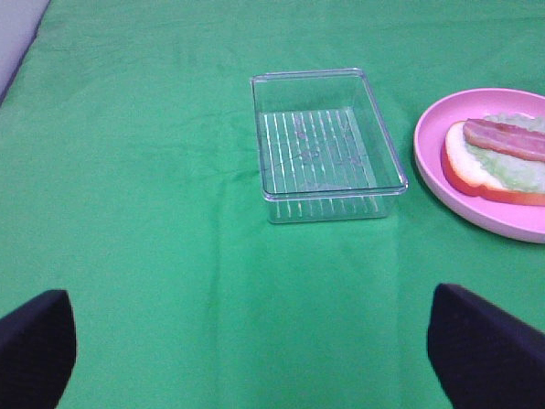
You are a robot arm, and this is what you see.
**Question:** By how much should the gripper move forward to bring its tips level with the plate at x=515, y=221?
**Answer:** 0.297 m

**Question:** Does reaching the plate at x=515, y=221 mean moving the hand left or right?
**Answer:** right

